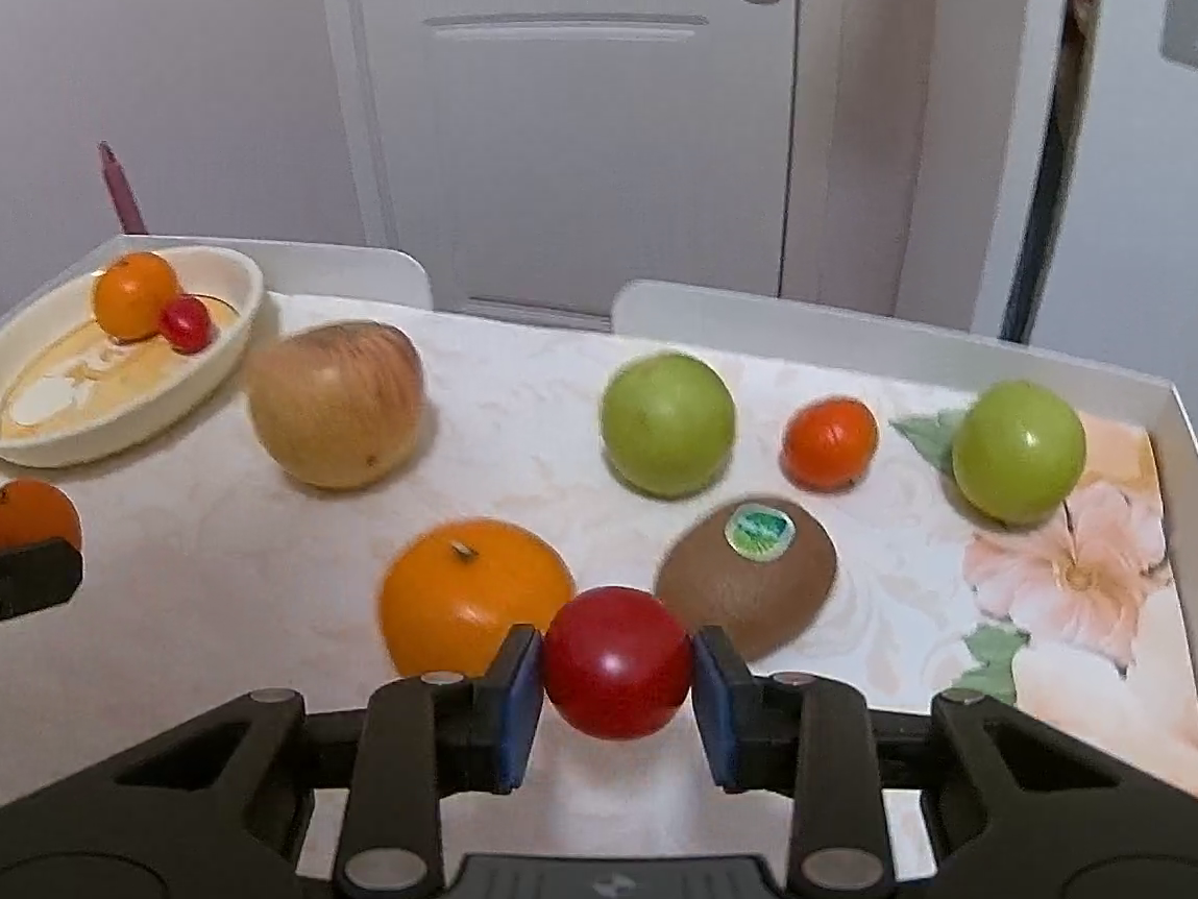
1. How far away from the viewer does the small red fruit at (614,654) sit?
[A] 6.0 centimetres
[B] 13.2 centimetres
[B] 13.2 centimetres
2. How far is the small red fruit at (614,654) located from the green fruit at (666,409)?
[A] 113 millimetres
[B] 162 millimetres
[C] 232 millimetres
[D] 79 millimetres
[B] 162 millimetres
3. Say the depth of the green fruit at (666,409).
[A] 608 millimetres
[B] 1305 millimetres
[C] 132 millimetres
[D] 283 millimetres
[D] 283 millimetres
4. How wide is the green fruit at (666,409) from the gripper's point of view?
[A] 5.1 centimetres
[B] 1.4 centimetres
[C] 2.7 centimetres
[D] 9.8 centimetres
[A] 5.1 centimetres
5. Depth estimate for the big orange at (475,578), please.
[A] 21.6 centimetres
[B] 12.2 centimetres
[A] 21.6 centimetres
